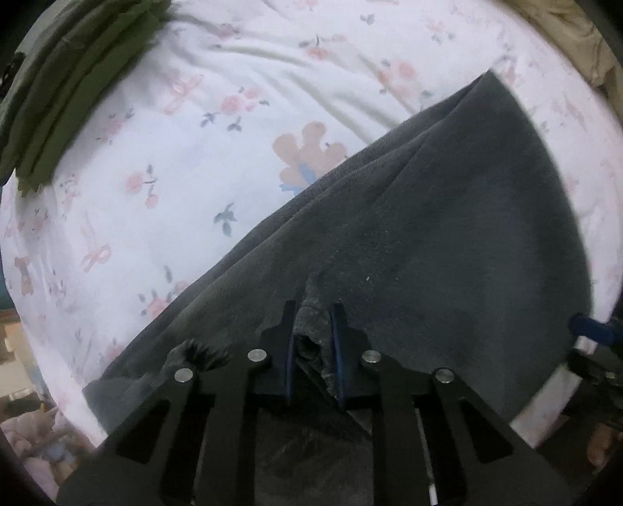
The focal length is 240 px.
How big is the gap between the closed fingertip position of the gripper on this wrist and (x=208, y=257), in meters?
0.08

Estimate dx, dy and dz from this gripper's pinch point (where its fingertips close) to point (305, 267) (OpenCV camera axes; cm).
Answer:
(-0.3, -2.5, -0.6)

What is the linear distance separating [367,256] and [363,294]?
0.79 inches

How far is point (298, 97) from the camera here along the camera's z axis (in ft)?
0.49

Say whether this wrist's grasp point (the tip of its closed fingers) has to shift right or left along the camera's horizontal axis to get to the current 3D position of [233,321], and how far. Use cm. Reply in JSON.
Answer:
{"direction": "left", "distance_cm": 4.3}

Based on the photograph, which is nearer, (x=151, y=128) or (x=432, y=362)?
(x=432, y=362)

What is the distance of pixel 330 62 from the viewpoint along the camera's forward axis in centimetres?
14.7

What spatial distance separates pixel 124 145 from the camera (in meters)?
0.15

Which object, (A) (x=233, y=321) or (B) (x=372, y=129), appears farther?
(B) (x=372, y=129)

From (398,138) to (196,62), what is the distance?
0.640 ft

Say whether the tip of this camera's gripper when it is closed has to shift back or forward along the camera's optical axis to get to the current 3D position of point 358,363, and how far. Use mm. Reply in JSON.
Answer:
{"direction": "back", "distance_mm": 57}

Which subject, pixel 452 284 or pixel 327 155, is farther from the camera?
pixel 327 155

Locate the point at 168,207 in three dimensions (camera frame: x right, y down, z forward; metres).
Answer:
(-0.106, -0.031, 0.152)

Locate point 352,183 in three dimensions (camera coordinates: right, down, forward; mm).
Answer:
(22, -37, 131)

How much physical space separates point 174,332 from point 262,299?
67 mm

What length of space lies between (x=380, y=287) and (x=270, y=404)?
0.08 meters

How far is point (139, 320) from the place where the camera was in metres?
0.15

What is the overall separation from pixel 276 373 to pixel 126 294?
0.526ft

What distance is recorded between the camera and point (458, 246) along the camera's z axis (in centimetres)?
12.3

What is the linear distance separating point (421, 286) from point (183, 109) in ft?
0.71

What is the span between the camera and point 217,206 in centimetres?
15.1

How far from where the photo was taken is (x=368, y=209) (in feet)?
0.42

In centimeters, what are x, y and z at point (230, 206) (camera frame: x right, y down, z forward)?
(-5.4, -2.9, 15.1)

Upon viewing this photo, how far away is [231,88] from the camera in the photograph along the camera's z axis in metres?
0.15

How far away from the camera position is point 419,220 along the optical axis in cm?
12.4
